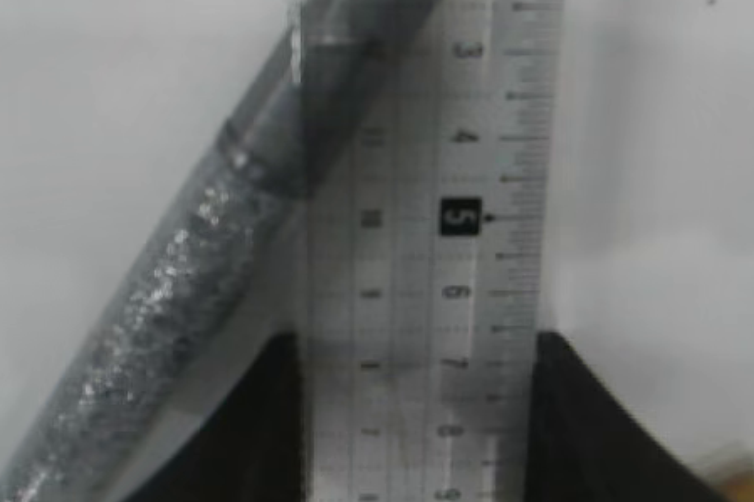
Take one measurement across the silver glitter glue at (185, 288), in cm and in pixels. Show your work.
Real size ≈ 1.3 cm
Edges: (137, 257), (227, 316)
Size in the image = √((227 − 137)² + (316 − 257)²) = 108 px
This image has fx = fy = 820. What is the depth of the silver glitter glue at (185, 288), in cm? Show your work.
Distance = focal length × real size / size in the image = 820 × 1.3 / 108 = 9.9 cm
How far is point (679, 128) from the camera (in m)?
0.11
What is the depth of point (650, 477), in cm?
8.0
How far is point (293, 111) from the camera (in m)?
0.10
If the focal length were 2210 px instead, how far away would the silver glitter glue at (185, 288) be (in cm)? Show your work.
Distance = focal length × real size / size in the image = 2210 × 1.3 / 108 = 26.6 cm
